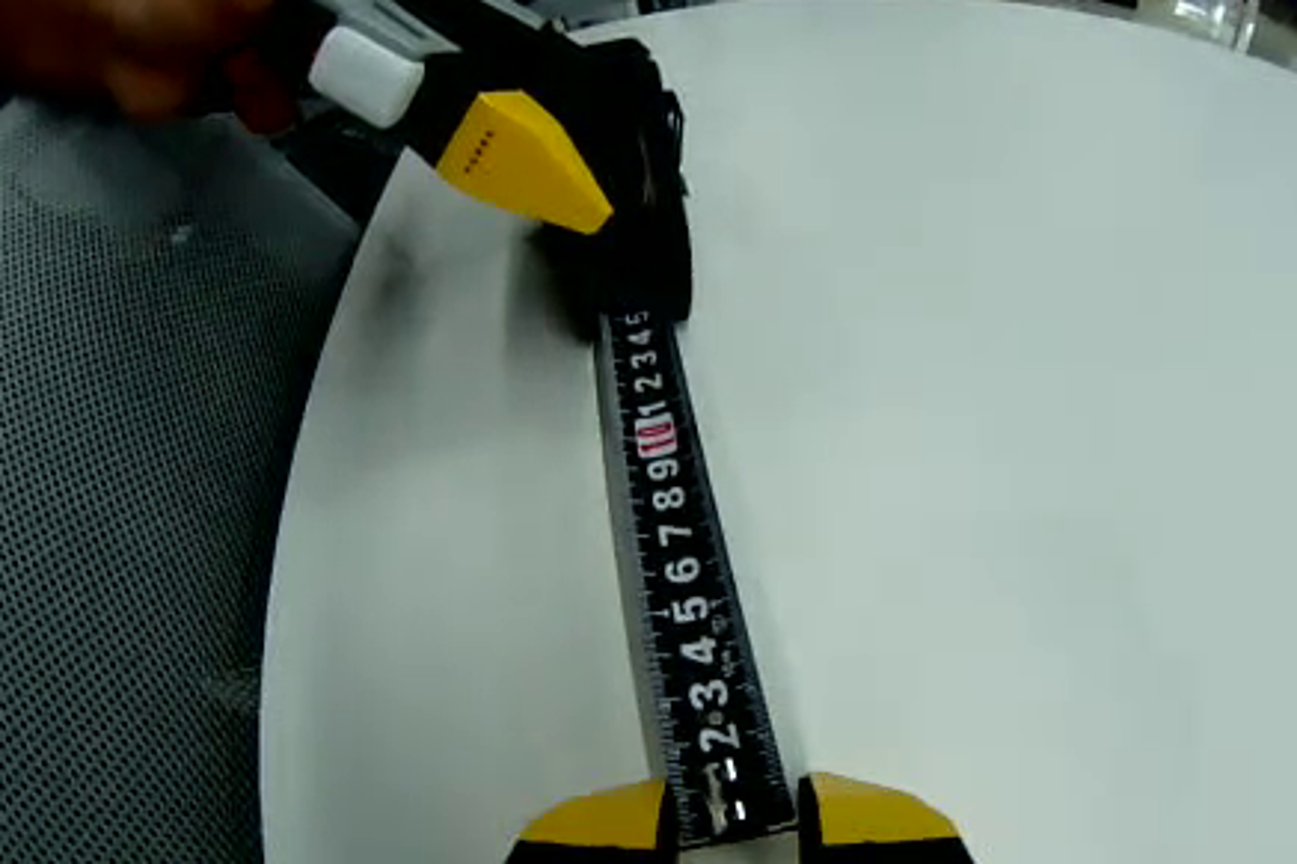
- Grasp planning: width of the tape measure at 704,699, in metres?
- 0.025 metres.
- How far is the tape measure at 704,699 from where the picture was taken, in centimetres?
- 12.6 centimetres.
